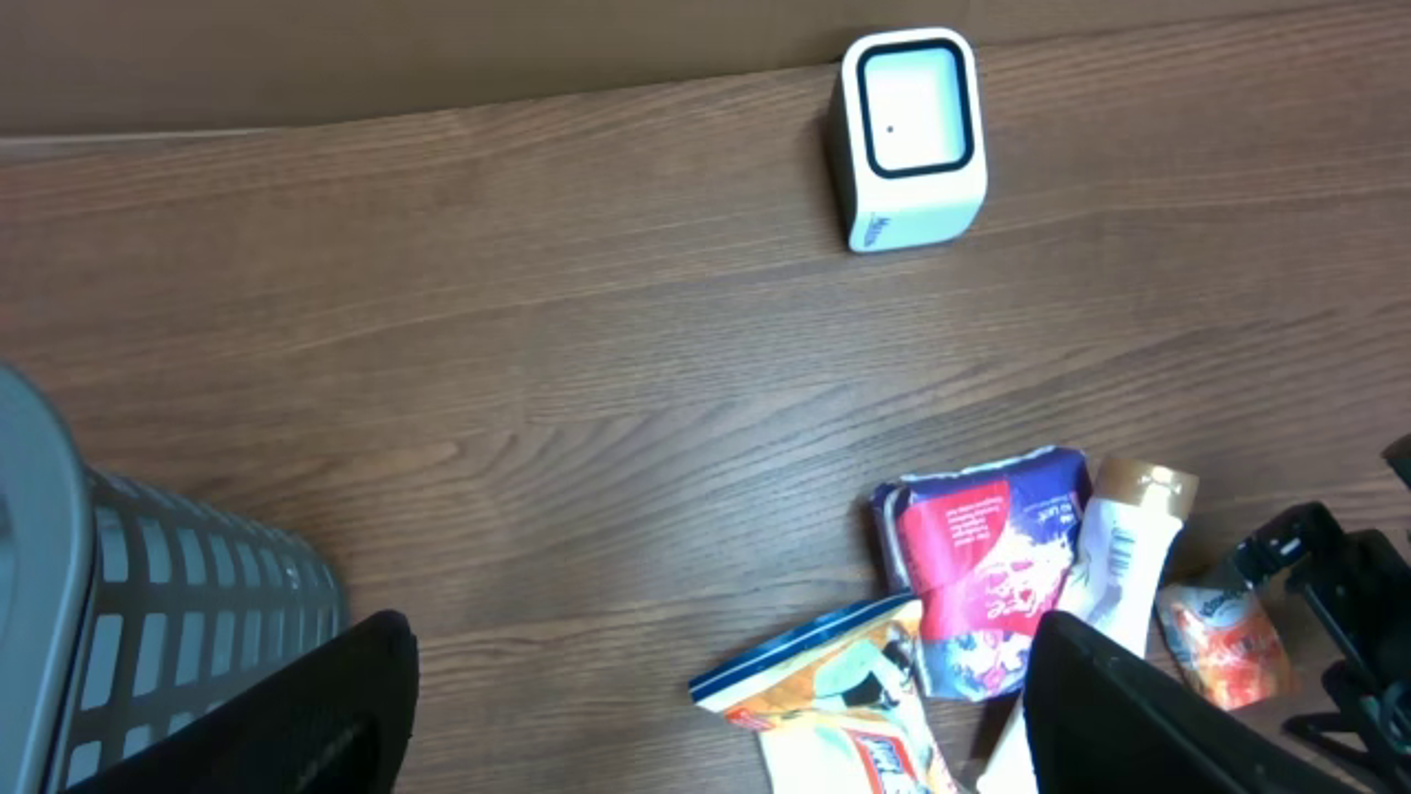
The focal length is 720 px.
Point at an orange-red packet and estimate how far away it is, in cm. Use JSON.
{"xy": [1222, 638], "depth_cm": 43.9}
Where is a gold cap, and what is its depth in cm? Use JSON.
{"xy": [1149, 486], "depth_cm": 38.6}
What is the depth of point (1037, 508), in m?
0.413
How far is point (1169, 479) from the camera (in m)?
0.384
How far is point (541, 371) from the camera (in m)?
0.493
